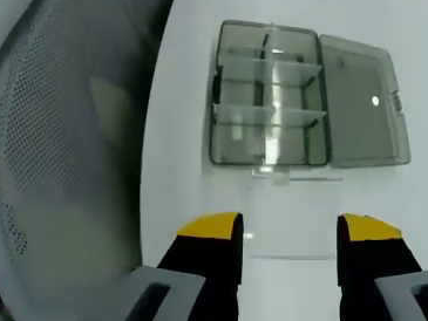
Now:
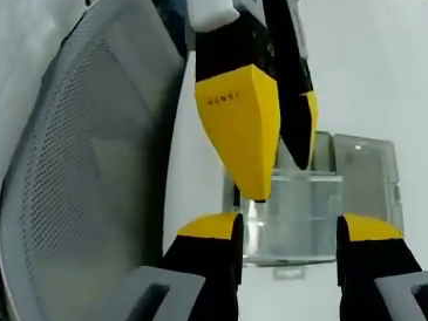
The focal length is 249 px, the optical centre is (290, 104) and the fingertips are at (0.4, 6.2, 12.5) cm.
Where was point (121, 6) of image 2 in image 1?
out of view
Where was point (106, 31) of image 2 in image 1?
out of view
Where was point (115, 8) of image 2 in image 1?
out of view
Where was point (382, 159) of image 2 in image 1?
[379, 68]
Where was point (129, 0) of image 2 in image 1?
out of view
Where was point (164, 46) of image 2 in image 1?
out of view
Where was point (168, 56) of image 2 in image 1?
out of view
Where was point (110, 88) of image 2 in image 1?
[102, 3]
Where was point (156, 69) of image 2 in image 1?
out of view
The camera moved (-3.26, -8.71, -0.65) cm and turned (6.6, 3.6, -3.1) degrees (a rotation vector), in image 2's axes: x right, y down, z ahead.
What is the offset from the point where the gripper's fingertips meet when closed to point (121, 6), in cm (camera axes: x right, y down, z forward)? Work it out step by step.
Match in image 1: out of view, so can't triangulate
Estimated depth ~ 19.4 cm
Right of the camera ~ -17.0 cm
Down from the camera ~ -10.0 cm
Offset = (right, down, depth) - fingertips = (-17.0, -10.0, 19.4) - (0.4, 6.2, 12.5) = (-17.4, -16.2, 6.9) cm
Would the fingertips close on that exact spot? no
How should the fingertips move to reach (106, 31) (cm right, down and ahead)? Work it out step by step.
Match in image 1: out of view, so can't triangulate
Estimated depth ~ 18.5 cm
Right of the camera ~ -17.9 cm
Down from the camera ~ -7.2 cm
Offset = (right, down, depth) - fingertips = (-17.9, -7.2, 18.5) - (0.4, 6.2, 12.5) = (-18.3, -13.4, 6.0) cm
Would the fingertips close on that exact spot? no
